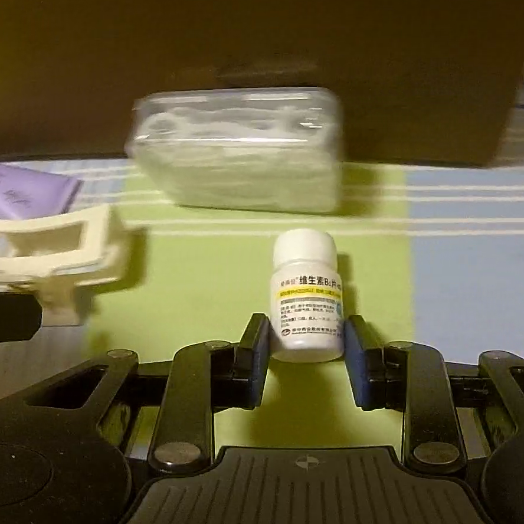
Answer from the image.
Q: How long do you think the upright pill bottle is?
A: Roughly 4.5 centimeters at its longest.
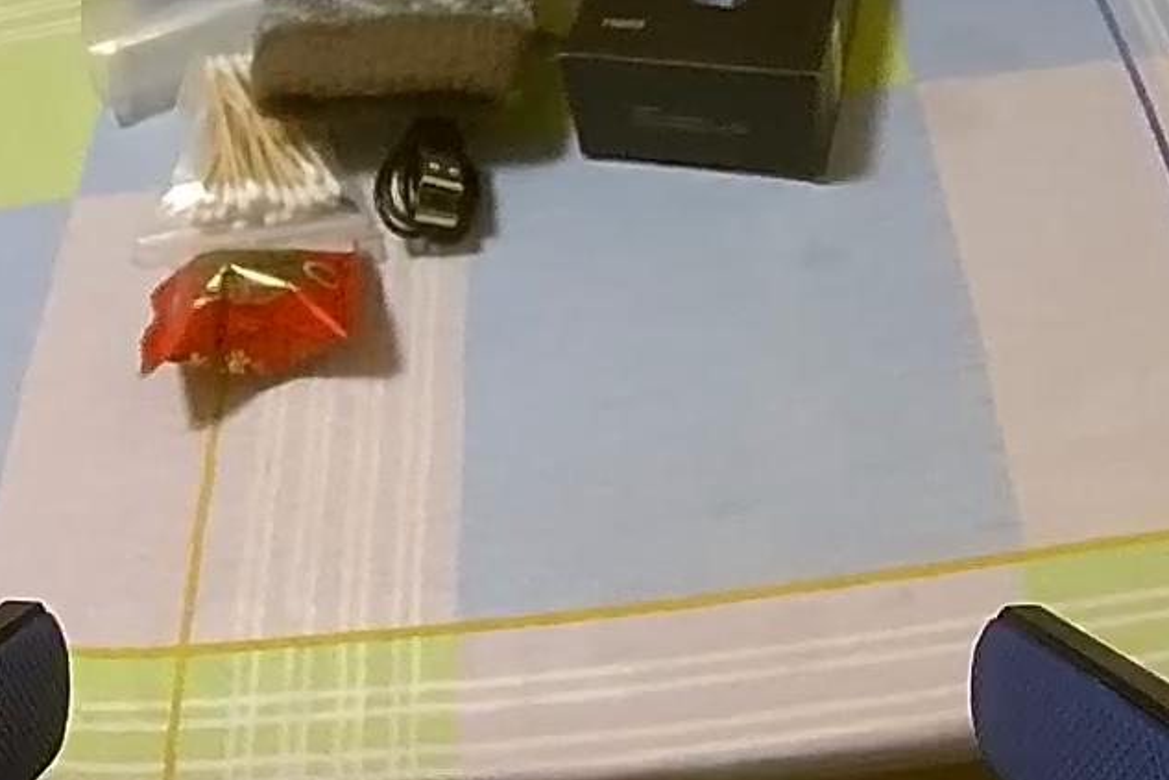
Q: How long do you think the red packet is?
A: Roughly 6.7 centimeters at its longest.
